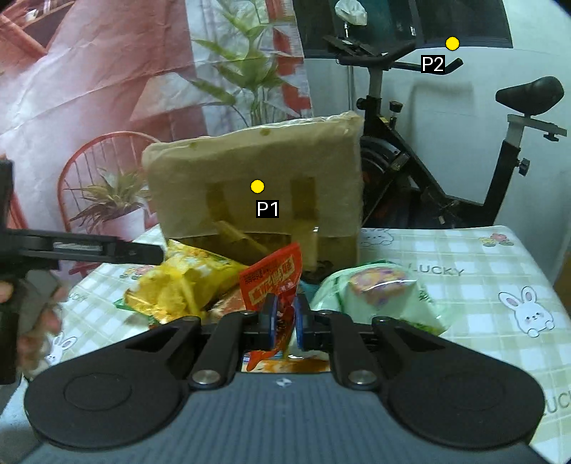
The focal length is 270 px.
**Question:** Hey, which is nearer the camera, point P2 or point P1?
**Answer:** point P1

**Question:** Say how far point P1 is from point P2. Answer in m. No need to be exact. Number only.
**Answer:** 1.22

